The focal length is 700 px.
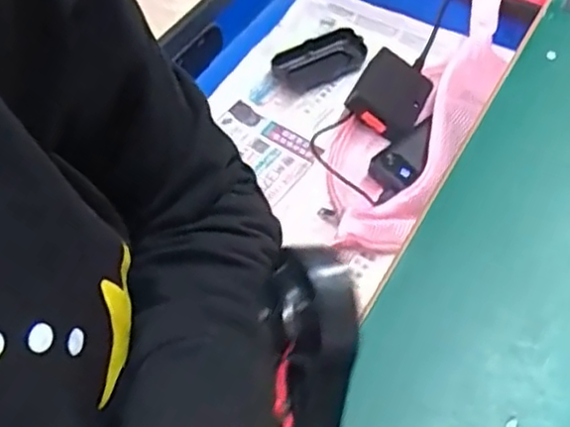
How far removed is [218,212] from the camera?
13.26 inches

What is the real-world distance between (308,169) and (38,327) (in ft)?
1.80

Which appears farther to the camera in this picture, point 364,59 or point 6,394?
point 364,59

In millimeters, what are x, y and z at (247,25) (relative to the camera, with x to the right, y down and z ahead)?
(-43, -216, 814)

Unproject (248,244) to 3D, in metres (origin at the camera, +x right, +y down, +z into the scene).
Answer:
(-0.017, 0.014, 0.326)

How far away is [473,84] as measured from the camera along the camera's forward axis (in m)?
0.84

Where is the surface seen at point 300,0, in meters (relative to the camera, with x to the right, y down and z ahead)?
(0.020, -0.259, 0.860)

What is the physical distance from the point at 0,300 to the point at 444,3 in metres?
0.70

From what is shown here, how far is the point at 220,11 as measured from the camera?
787 mm

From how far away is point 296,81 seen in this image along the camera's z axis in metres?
0.80

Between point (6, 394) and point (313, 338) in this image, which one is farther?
point (6, 394)

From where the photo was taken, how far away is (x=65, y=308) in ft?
0.73

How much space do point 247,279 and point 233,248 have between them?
2.1cm

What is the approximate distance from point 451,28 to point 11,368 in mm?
718

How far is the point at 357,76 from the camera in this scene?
80.2 cm

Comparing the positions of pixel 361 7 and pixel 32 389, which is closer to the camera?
pixel 32 389

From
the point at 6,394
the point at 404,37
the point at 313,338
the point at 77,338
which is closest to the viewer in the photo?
the point at 313,338

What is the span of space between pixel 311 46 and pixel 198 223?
52.4cm

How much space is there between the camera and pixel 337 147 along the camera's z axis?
762 mm

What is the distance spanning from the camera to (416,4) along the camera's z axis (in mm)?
821

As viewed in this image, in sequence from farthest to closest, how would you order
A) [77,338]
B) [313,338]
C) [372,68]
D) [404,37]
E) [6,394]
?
1. [404,37]
2. [372,68]
3. [77,338]
4. [6,394]
5. [313,338]

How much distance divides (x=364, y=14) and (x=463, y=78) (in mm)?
143

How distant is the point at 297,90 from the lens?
2.581ft
